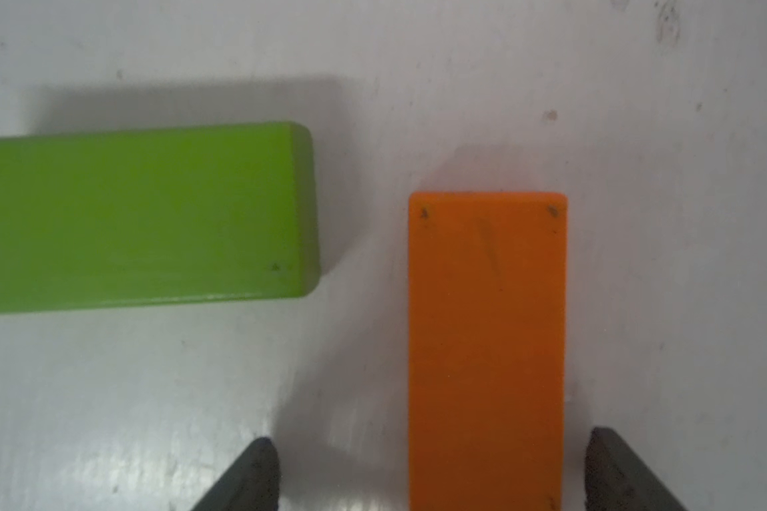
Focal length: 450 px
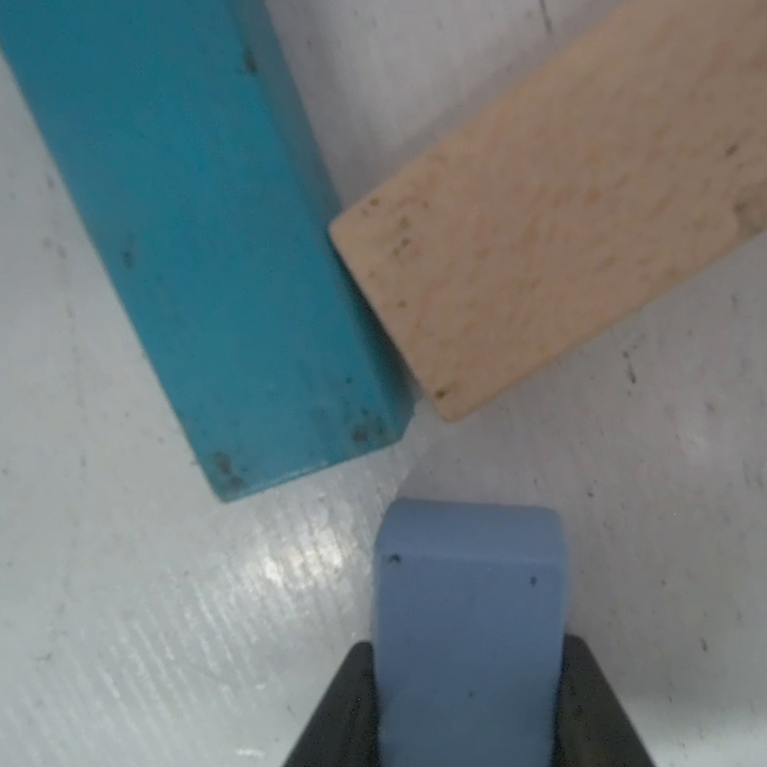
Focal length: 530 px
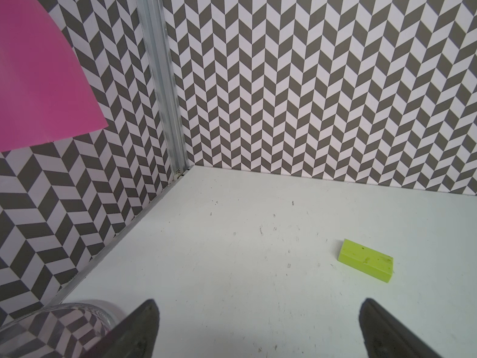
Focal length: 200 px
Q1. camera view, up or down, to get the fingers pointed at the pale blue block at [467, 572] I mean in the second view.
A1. up

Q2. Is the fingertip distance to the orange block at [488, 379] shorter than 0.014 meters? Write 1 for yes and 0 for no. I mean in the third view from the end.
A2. 0

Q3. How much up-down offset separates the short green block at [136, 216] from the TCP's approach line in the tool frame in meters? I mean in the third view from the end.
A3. up by 0.050 meters

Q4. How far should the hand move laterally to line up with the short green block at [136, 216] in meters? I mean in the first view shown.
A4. left by 0.050 meters

